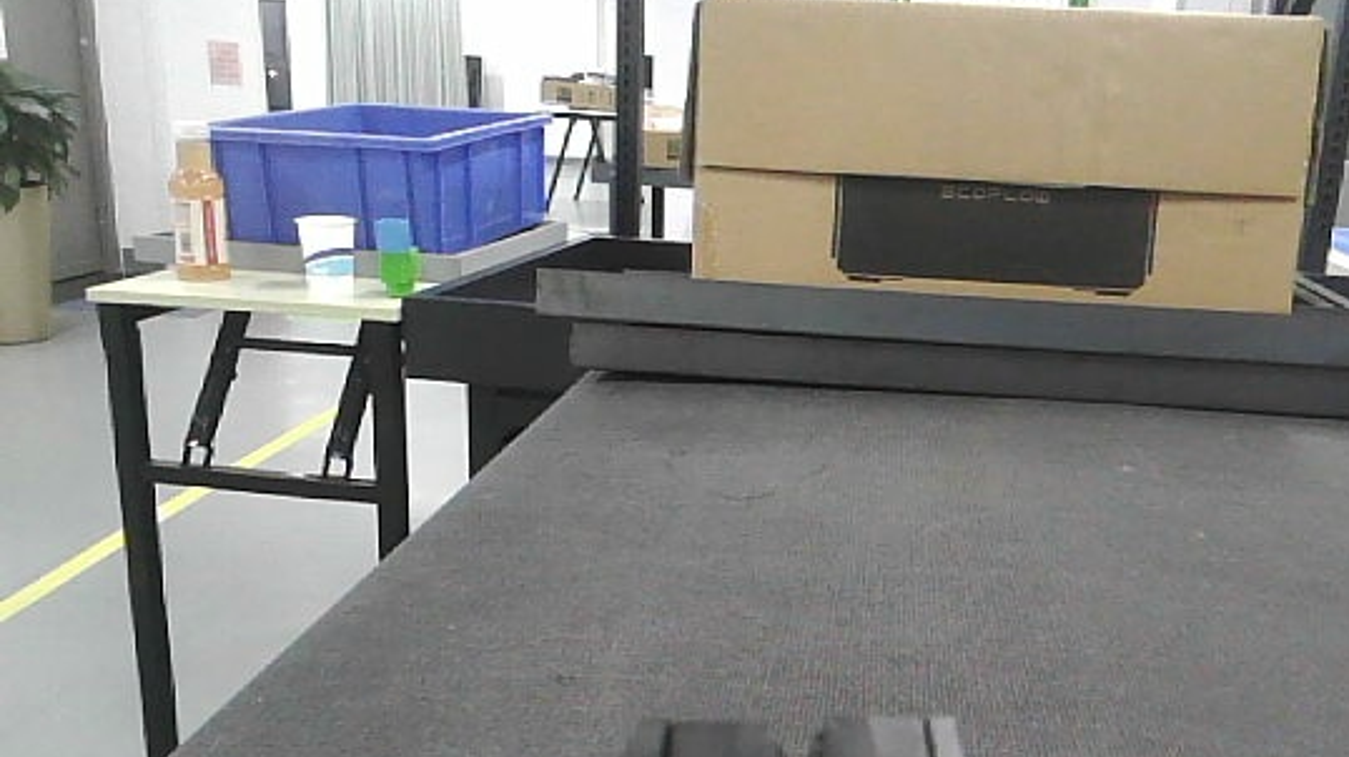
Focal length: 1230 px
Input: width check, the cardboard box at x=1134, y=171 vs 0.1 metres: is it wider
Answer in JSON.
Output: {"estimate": true}
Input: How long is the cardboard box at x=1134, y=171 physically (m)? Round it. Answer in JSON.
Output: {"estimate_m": 0.5}
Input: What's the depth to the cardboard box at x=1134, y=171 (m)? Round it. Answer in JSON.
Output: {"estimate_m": 0.9}
